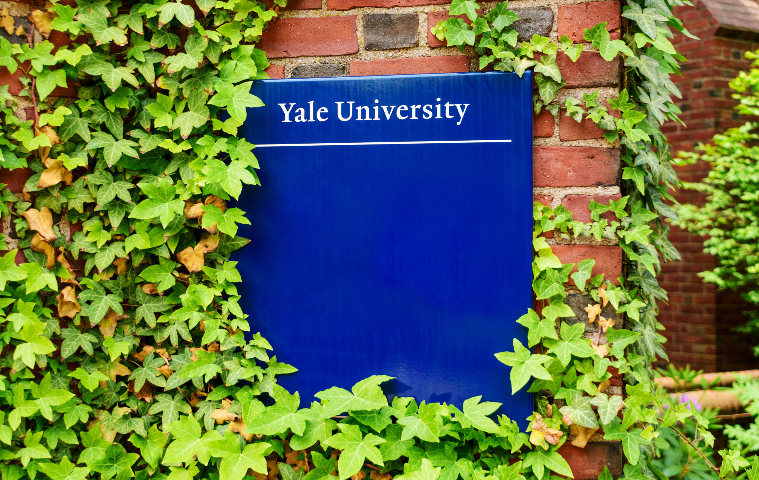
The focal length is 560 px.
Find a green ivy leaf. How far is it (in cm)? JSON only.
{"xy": [524, 365], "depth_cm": 89.8}
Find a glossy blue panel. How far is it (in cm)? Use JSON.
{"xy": [394, 233], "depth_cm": 94.9}
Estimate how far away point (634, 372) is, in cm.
94.8
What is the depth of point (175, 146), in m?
0.95
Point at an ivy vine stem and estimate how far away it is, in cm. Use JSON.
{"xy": [696, 449], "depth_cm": 93.6}
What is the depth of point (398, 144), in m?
0.95
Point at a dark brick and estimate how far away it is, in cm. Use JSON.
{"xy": [318, 71], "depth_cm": 97.7}
